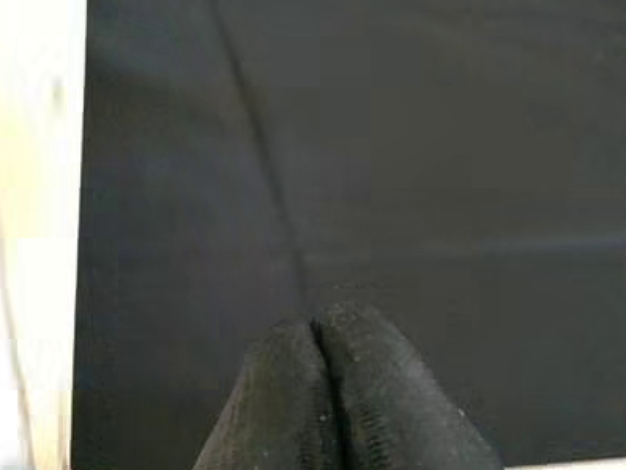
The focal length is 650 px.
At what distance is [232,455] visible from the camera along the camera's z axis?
0.214 ft

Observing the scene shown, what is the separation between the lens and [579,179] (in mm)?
402

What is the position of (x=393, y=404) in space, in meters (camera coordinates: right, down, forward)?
(0.009, 0.019, 0.070)

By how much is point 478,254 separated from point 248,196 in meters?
0.122

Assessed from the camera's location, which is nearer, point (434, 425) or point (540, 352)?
point (434, 425)

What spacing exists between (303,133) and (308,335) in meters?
0.287

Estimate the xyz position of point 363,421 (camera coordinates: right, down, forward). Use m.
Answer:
(0.005, 0.020, 0.070)

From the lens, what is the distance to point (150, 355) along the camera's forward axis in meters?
0.250

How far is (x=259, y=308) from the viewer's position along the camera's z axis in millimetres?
283

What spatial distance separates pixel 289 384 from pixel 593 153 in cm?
40.1

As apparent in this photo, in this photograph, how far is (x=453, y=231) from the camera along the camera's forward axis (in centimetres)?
34.4

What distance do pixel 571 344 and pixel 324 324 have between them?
0.803ft

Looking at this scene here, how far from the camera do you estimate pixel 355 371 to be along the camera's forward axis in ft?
0.248

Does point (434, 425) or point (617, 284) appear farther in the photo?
point (617, 284)

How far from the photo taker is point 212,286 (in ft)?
0.937

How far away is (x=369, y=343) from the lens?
8.0 cm

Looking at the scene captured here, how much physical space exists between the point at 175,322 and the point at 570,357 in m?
0.176

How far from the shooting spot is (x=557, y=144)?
0.420 metres

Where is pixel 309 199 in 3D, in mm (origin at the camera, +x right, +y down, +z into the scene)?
(-2, -18, 335)

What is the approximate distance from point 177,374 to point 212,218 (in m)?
0.094
